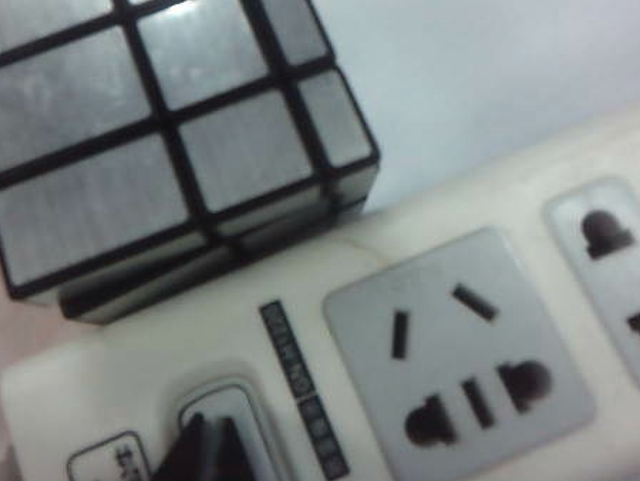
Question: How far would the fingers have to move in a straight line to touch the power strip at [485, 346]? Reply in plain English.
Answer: The distance separating the power strip at [485, 346] from the fingertips is 1.8 inches.

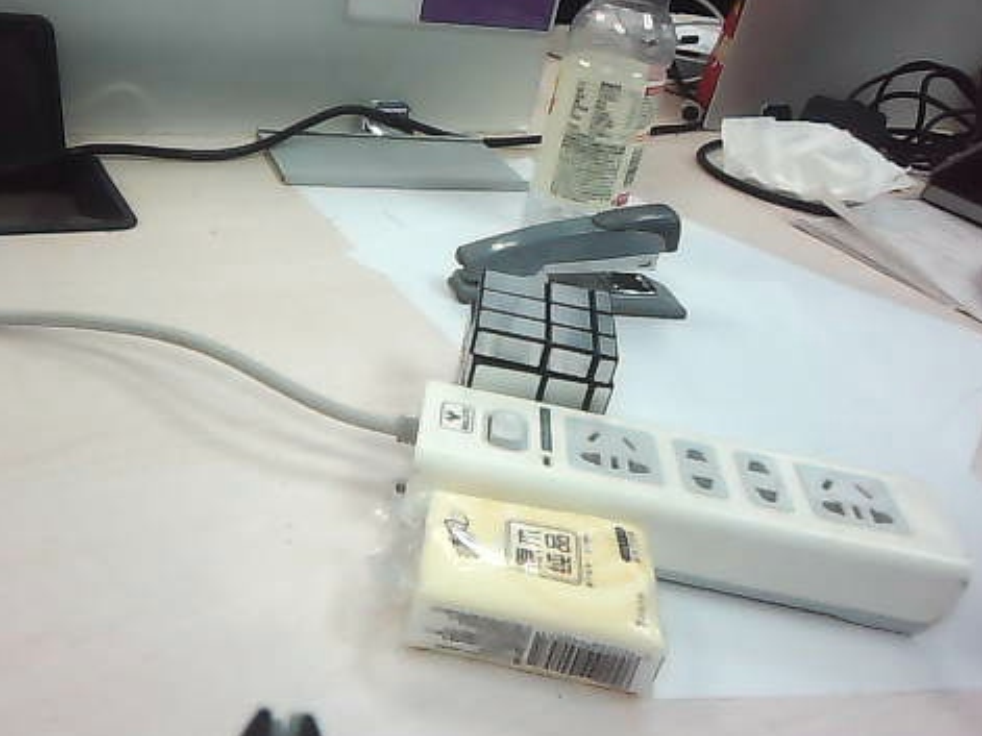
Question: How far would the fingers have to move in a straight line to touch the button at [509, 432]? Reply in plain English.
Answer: The distance separating the button at [509, 432] from the fingertips is 10.3 inches.

